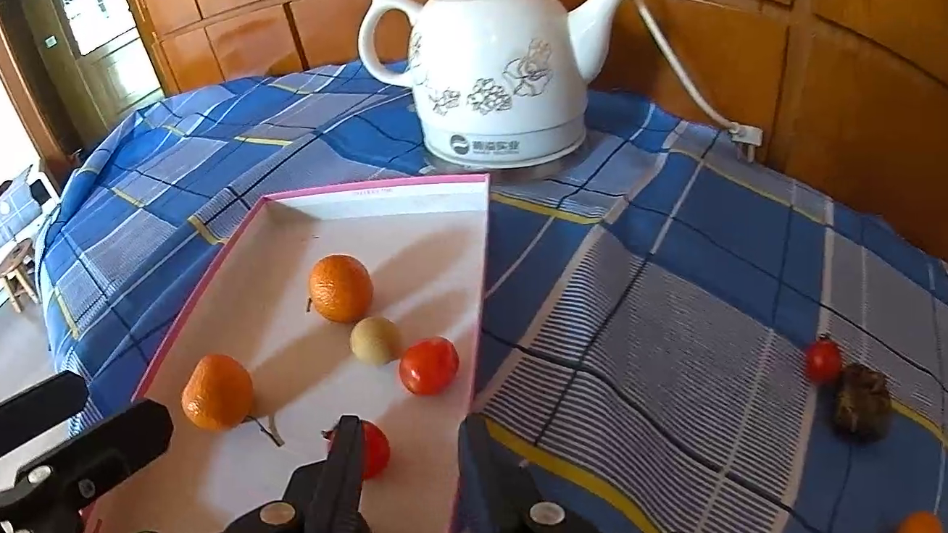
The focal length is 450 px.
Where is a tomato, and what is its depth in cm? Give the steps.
Location: (430, 365)
Endpoints: (399, 376), (458, 357)
Size in pixels = √((458 − 399)² + (376 − 357)²) = 62 px
True size ≈ 3.0 cm
Depth = focal length × true size ÷ size in pixels = 450 × 3.0 ÷ 62 = 21.8 cm
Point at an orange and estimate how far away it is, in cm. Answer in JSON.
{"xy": [217, 394], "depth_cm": 20.8}
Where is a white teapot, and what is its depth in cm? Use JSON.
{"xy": [499, 74], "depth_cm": 28.1}
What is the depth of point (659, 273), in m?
0.246
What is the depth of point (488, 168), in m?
0.343
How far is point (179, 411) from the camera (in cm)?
24.4
